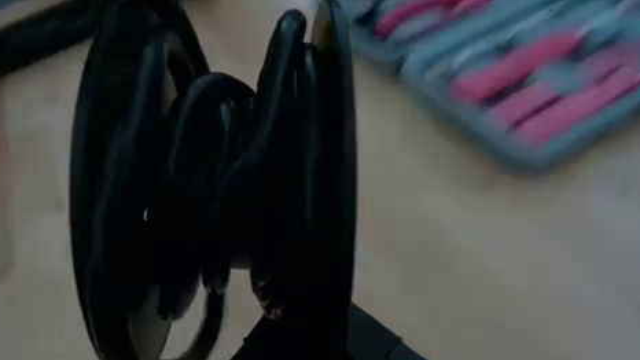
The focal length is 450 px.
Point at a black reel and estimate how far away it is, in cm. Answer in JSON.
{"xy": [213, 160], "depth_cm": 8.7}
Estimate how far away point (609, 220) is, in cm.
24.4
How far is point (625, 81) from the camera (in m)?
0.271
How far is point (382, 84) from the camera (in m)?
0.350
